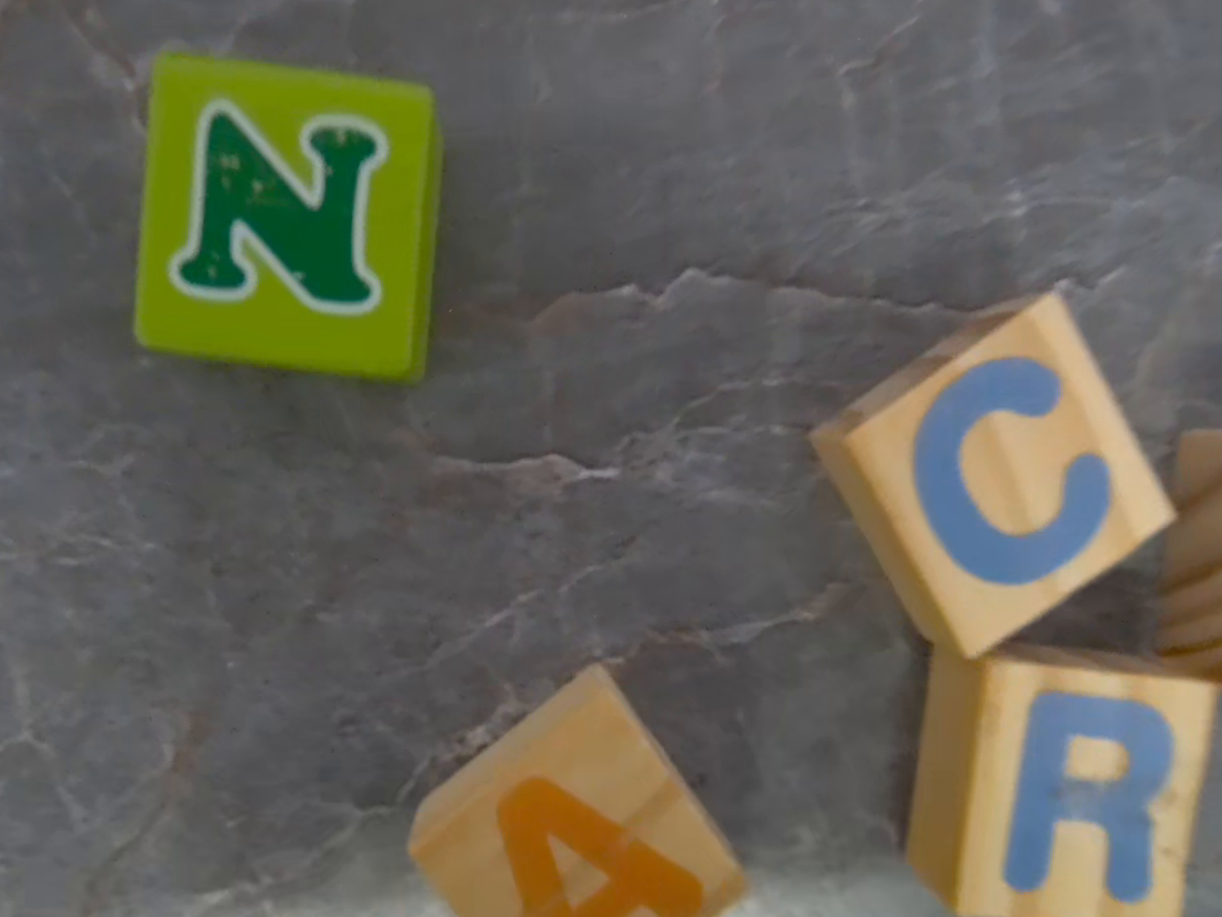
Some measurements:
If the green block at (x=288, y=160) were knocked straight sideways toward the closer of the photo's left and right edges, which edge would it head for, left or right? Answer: left
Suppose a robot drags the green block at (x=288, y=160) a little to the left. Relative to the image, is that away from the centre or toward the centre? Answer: away from the centre
